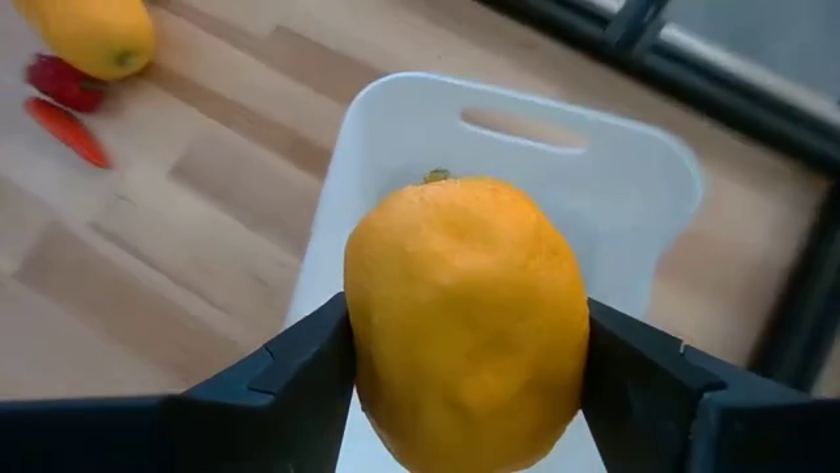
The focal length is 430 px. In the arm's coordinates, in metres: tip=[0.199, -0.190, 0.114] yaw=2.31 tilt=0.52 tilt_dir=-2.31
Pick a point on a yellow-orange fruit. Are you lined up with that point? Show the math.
Yellow-orange fruit: at (467, 322)
Spot straight below the gripper: (469, 310)
Gap right in the image: about -0.002 m
Gap up in the image: about -0.002 m
Image right, in the arm's axes = (cos(yaw), sin(yaw)) = (cos(2.31), sin(2.31)) = (-0.674, 0.739)
Image up, in the arm's axes = (-sin(yaw), cos(yaw)) = (-0.739, -0.674)
Move = gap right * image right + gap up * image up = -0.002 * (-0.674, 0.739) + (-0.002) * (-0.739, -0.674) = (0.003, 0.000) m
Goal = tip + move = (0.199, -0.190) + (0.003, 0.000) = (0.202, -0.190) m
Distance to move = sqrt(0.003^2 + 0.000^2) = 0.003 m
Lined up (within 0.02 m)? 0.003 < 0.02, so yes
